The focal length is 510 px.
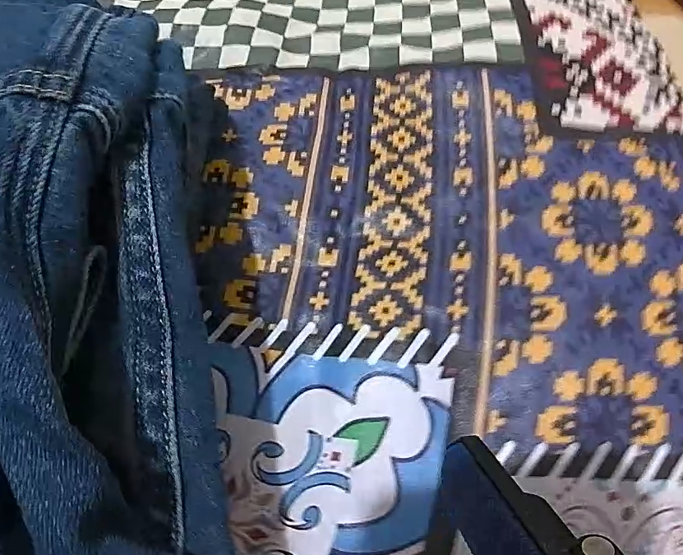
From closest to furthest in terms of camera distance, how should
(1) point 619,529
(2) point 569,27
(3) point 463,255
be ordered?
(1) point 619,529 < (3) point 463,255 < (2) point 569,27

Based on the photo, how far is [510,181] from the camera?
0.186 meters

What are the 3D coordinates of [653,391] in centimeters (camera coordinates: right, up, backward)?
(10.3, -3.4, -13.8)

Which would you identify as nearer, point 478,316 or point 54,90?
point 54,90

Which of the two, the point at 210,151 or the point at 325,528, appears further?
the point at 210,151

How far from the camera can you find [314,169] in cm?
20.5

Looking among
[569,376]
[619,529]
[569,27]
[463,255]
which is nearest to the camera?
[619,529]

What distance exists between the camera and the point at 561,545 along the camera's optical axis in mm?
70

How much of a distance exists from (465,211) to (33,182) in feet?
0.482

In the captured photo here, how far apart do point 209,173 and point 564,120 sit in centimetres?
15.4

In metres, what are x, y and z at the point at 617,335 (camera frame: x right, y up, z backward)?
(0.094, -0.018, -0.150)

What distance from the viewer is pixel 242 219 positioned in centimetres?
20.2

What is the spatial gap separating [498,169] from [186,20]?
0.178 metres

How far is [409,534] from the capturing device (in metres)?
0.139

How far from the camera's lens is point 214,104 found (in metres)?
0.223

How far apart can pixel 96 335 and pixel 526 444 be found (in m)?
0.134

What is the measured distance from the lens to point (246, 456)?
159 mm

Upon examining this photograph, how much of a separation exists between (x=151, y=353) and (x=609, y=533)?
146mm

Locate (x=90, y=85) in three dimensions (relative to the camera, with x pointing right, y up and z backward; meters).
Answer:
(-0.076, 0.062, -0.137)

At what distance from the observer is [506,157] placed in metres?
0.190

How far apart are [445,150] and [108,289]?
0.451 feet

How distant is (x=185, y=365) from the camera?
0.442ft
